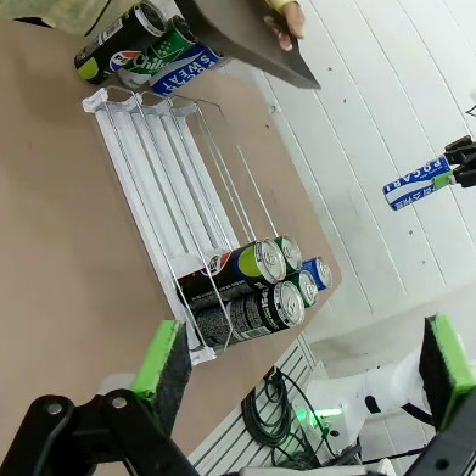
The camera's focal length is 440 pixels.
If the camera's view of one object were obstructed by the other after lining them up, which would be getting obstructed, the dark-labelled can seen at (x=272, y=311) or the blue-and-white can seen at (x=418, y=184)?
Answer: the blue-and-white can
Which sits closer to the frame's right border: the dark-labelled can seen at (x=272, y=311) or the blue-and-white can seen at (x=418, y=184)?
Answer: the blue-and-white can
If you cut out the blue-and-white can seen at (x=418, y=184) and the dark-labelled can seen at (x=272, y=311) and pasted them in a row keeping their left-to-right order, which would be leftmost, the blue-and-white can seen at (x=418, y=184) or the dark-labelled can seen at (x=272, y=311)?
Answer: the dark-labelled can
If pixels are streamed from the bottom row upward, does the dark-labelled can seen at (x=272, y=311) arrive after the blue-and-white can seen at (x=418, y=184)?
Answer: no
